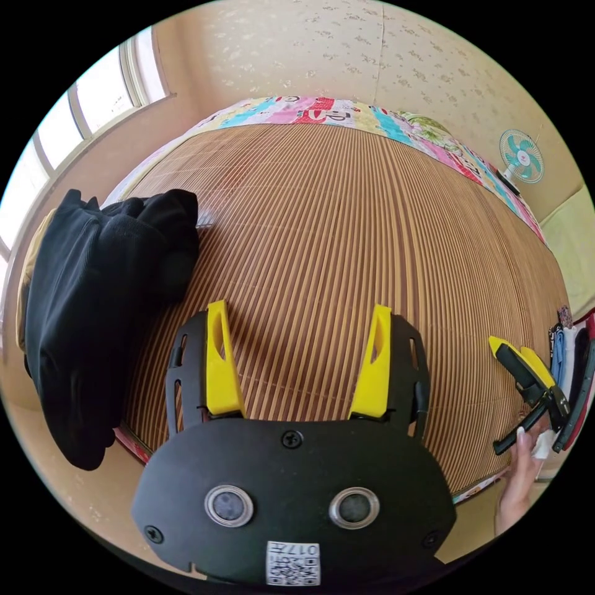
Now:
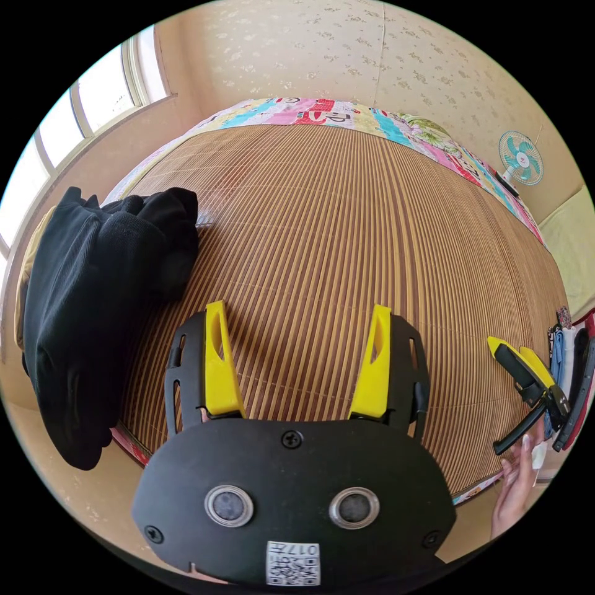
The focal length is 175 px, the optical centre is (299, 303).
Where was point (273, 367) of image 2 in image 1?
moved
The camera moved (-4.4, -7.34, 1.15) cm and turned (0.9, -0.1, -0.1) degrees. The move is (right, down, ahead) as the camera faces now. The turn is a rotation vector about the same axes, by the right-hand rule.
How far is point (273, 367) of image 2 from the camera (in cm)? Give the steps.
In image 1: it moved, so can't triangulate
Depth ≈ 11.3 cm
